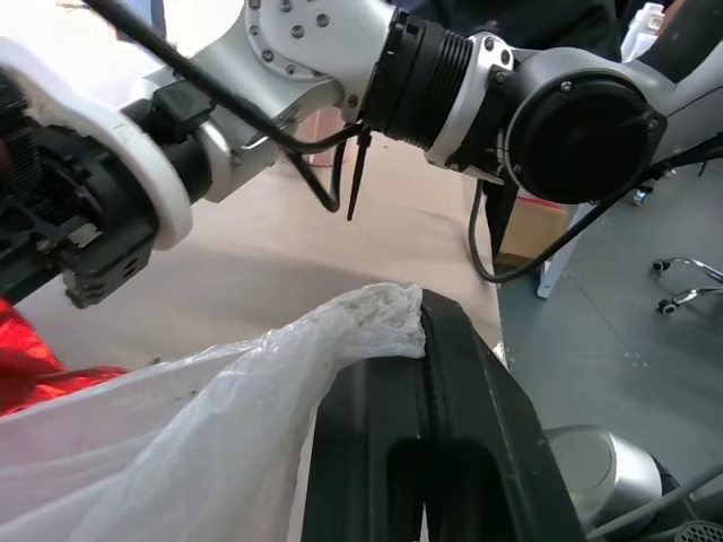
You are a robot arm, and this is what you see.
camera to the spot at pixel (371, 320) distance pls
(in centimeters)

7.3

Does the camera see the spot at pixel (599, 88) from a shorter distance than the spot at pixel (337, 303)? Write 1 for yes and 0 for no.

0

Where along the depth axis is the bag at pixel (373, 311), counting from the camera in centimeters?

7.5

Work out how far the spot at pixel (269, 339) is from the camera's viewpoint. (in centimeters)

7.1

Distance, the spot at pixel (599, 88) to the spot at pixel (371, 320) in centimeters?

16.1

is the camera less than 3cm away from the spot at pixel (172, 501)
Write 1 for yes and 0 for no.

0

